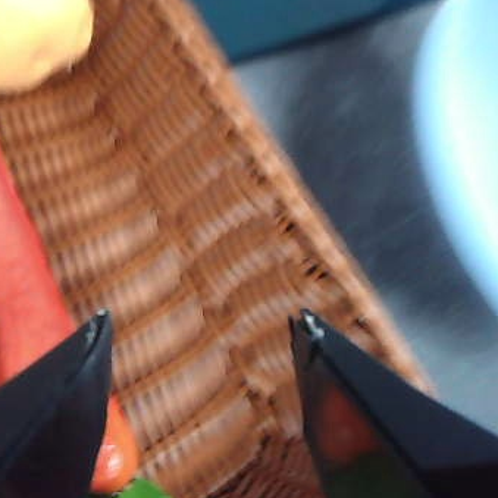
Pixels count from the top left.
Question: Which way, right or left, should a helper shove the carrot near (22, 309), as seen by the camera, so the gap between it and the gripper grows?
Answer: left

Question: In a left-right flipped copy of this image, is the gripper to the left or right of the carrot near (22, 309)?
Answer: left

